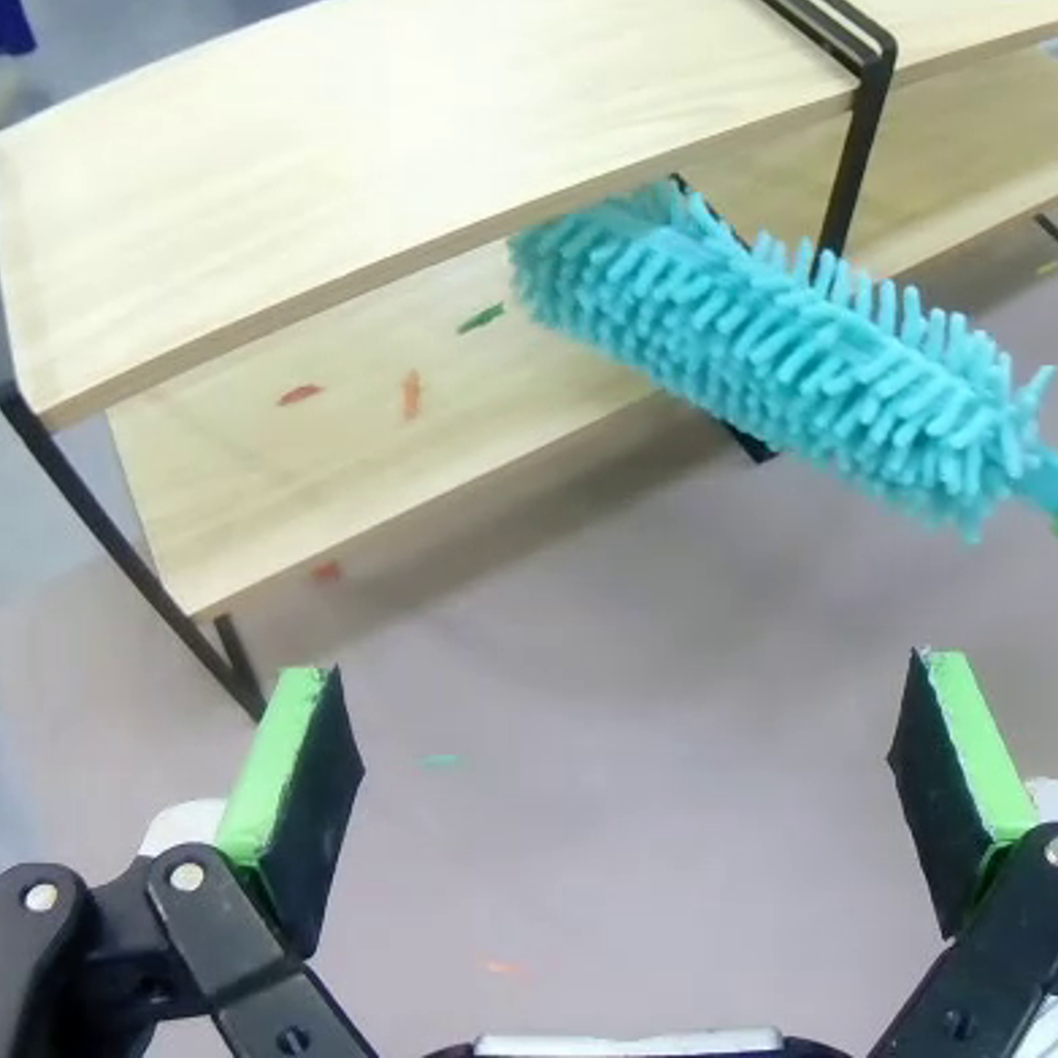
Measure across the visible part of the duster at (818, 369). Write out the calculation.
True size ≈ 9.3 cm
Endpoints: (782, 450), (863, 272)
Size in pixels = √((863 - 782)² + (450 - 272)²) = 196 px
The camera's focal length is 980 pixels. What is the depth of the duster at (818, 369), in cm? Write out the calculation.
Depth = focal length · true size / size in pixels = 980 · 9.3 / 196 = 46.5 cm
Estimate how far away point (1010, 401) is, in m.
0.413
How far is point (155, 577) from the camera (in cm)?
44.7
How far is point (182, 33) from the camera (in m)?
2.376
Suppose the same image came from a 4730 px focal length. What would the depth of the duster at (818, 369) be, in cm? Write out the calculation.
Depth = focal length · true size / size in pixels = 4730 · 9.3 / 196 = 224.4 cm
